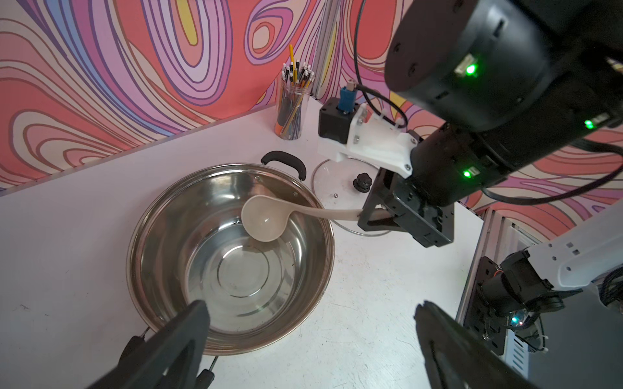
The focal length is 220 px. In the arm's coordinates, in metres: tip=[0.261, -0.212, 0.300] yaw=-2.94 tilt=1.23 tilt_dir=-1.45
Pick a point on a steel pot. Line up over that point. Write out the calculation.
Steel pot: pixel (161, 242)
Where the gripper would land: (266, 380)
Offset right in the picture ≈ -0.167 m
Offset up in the picture ≈ 0.130 m
Picture right, in the arm's axes = (cos(yaw), sin(yaw)) = (cos(-2.94), sin(-2.94)) = (-0.980, -0.200)
Picture up, in the arm's axes = (-sin(yaw), cos(yaw)) = (0.200, -0.980)
Move = offset right × picture right + offset up × picture up = -0.167 × (-0.980, -0.200) + 0.130 × (0.200, -0.980) = (0.190, -0.094) m
Target = tip + move = (0.261, -0.212) + (0.190, -0.094) = (0.451, -0.306) m
Distance to move = √(0.190² + (-0.094)²) = 0.212 m
Lined up to begin with (within 0.02 m)? 0.212 ≥ 0.02, so no
